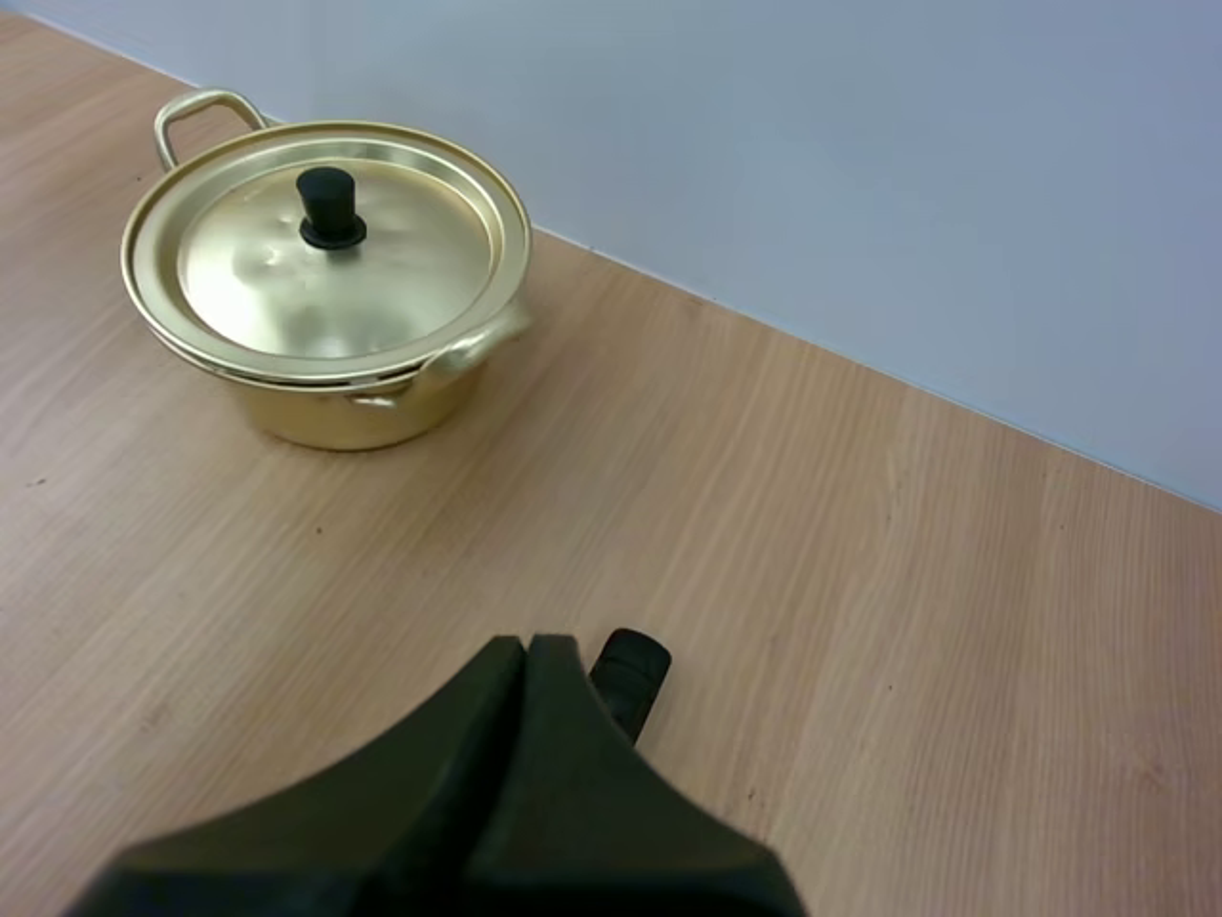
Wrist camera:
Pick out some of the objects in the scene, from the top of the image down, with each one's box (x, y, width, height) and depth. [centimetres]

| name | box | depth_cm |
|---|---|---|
| gold pot with lid | [122, 90, 409, 361] | 30.6 |
| black cylindrical object | [296, 166, 71, 84] | 30.0 |
| black cylindrical object | [590, 629, 82, 114] | 28.8 |

